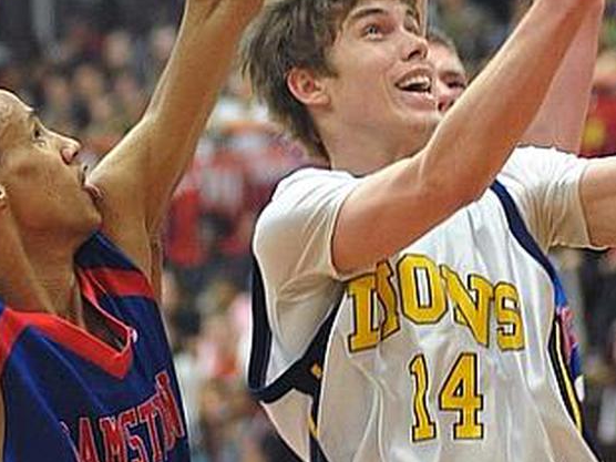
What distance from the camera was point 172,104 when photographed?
4.69m

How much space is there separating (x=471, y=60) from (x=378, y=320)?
9.65 metres

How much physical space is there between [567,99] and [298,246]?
0.87m

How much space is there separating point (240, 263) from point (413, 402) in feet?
31.6

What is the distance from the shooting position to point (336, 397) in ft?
15.2

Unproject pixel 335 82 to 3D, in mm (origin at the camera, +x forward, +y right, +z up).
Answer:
(4826, 55, 301)

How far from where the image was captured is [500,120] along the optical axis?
4163mm

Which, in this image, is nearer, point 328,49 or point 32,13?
point 328,49

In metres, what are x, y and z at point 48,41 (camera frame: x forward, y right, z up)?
(20.00, -2.18, 1.59)

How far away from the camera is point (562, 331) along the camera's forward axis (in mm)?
4755

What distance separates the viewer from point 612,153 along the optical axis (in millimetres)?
11609

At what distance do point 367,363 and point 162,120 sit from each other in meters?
0.63

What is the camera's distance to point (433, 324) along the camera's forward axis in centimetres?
460

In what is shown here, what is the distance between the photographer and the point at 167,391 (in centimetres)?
455

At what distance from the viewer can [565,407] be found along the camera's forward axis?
4596mm

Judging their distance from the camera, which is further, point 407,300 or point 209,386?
point 209,386

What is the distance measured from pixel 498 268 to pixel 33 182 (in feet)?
3.09

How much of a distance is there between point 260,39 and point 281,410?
0.80 metres

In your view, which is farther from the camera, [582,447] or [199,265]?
[199,265]

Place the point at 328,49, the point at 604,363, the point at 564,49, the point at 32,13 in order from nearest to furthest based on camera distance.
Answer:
the point at 564,49
the point at 328,49
the point at 604,363
the point at 32,13

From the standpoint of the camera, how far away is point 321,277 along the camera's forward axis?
4.65m

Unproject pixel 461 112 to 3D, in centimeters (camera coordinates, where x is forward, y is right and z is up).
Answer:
(422, 27, 21)

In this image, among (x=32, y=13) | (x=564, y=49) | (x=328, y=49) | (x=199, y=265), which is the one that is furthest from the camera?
(x=32, y=13)
